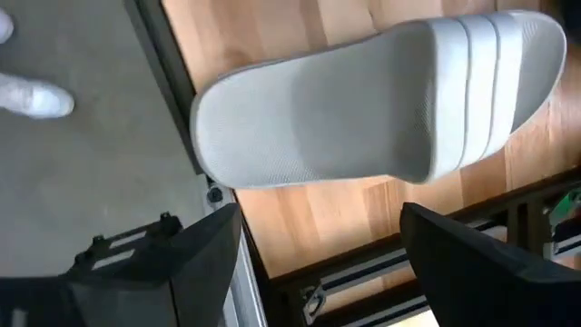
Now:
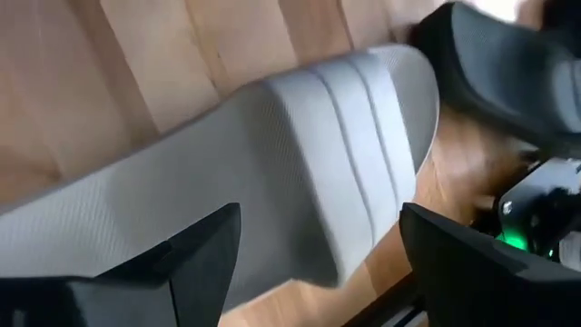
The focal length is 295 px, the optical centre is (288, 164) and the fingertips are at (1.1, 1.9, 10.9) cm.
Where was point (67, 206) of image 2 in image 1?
[271, 78]
